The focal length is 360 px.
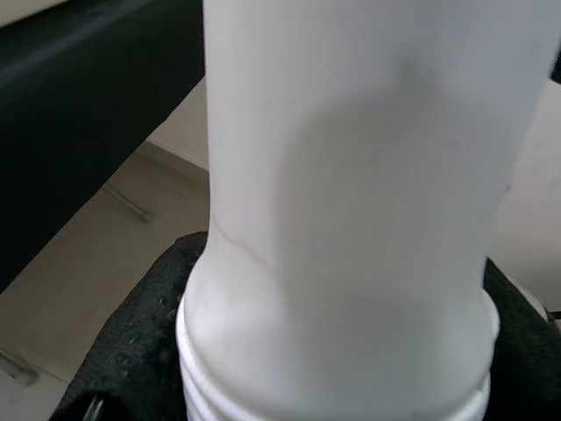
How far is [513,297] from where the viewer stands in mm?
60

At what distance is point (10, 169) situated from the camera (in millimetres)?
187

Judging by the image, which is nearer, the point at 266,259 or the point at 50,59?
the point at 266,259

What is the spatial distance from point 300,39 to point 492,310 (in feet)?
0.203

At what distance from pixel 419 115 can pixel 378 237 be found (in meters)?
0.017

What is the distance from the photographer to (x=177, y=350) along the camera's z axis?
0.058 metres

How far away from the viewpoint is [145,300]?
6.3cm

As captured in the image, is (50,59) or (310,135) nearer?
(310,135)

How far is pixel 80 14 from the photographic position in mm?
247

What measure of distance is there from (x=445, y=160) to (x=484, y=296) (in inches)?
1.48

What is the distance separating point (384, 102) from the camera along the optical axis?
42 millimetres

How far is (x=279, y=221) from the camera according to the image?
0.053 metres

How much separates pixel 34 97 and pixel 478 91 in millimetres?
236

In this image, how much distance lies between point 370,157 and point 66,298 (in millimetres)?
941

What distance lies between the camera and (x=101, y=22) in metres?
0.250

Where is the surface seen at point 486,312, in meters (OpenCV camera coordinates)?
(0.038, 0.019, 0.065)

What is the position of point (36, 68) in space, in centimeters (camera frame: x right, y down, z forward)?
(-14.8, -8.5, 21.1)

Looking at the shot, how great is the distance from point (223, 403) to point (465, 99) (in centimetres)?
5.6

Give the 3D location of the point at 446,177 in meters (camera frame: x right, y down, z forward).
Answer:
(0.022, -0.004, 0.047)

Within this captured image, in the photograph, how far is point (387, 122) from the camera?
0.044m

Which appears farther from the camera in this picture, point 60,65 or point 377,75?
point 60,65
